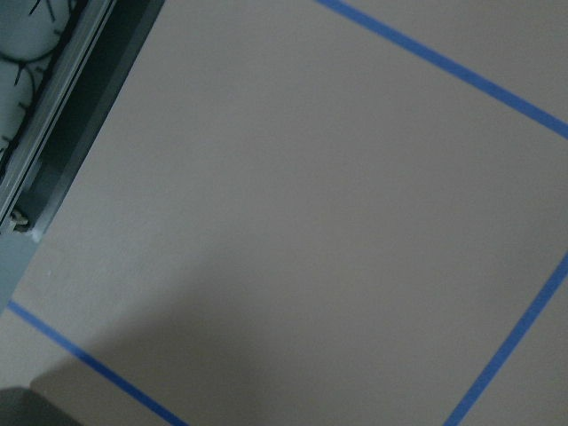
Point (x=565, y=342) appears at a camera distance of 33.8cm.
From the lens, point (x=63, y=213) is about 39.1cm away.
The segment joining point (x=138, y=251) and point (x=565, y=342) has a length of 37.8cm.
In camera coordinates, point (x=229, y=68) has a depth of 35.9cm.
The image puts point (x=216, y=37) at a depth of 35.8cm.
Going straight from point (x=242, y=21) to point (x=229, y=68) covers 4.1cm.
